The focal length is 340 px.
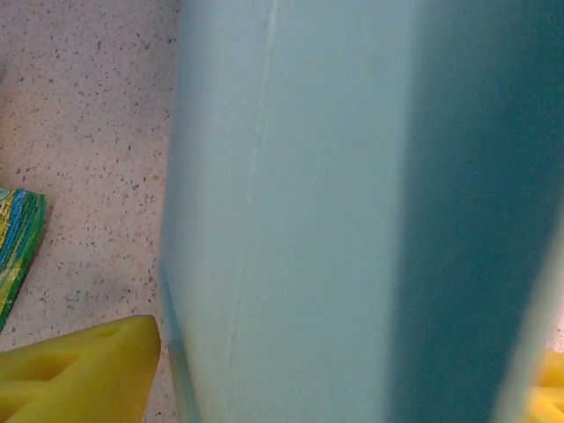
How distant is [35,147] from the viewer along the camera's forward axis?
0.808 ft

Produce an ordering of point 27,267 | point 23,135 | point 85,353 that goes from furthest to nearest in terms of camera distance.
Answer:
point 23,135
point 27,267
point 85,353

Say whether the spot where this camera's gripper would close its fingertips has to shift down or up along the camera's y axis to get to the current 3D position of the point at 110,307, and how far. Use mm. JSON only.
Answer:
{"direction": "down", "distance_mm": 22}

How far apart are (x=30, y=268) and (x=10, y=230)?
3.4cm

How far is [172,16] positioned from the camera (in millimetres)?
235

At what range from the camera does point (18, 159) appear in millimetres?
248

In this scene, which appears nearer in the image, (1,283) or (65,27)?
(1,283)

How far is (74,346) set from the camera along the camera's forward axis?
72 millimetres

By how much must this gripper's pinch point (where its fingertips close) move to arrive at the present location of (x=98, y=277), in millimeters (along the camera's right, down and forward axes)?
(-113, 6, 114)

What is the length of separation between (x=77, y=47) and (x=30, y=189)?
0.366 feet

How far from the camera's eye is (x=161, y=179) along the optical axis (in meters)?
0.209

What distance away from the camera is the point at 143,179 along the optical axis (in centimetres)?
21.3

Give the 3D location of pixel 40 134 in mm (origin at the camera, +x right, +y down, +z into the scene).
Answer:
(-177, -56, 248)

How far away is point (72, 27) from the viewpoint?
26.2cm

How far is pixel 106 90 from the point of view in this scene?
0.238 metres

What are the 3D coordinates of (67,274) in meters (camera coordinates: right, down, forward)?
(-0.135, 0.040, 0.215)

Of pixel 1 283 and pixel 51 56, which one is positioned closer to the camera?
pixel 1 283

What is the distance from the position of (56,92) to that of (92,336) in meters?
0.244

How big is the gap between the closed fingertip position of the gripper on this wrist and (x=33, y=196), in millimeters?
192

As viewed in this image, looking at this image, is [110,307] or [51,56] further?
[51,56]

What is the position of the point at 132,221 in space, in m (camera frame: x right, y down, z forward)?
(-0.091, 0.006, 0.209)

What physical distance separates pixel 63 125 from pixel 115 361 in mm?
229

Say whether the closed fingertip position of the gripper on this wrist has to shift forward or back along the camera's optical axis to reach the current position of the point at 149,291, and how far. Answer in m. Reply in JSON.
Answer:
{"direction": "forward", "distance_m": 0.102}

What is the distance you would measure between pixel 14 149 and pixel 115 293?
0.147 metres

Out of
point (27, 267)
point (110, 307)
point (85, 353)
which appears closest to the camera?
point (85, 353)

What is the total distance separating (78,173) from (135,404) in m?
0.193

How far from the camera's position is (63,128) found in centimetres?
24.2
